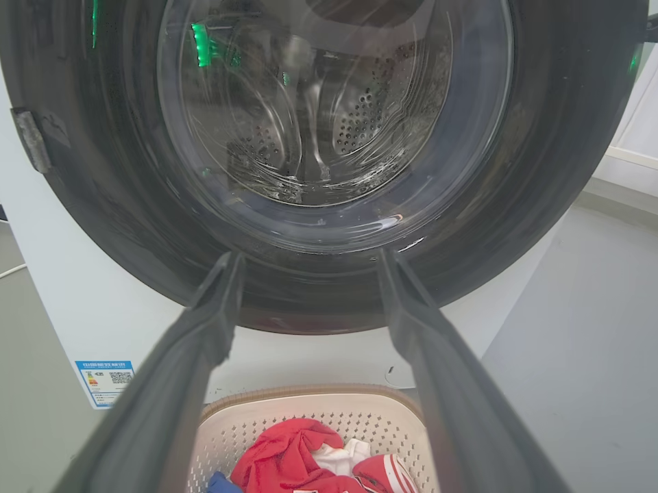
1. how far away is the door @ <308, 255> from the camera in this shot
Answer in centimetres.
The depth is 36.7 centimetres.
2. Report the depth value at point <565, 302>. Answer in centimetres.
I'd say 89.2 centimetres.
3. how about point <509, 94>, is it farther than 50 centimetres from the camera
no
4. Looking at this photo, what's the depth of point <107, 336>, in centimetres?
I'd say 40.9 centimetres.
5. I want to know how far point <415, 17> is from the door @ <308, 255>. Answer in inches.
Best guess: 9.8 inches.
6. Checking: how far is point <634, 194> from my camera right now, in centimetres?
Approximately 149.1 centimetres.
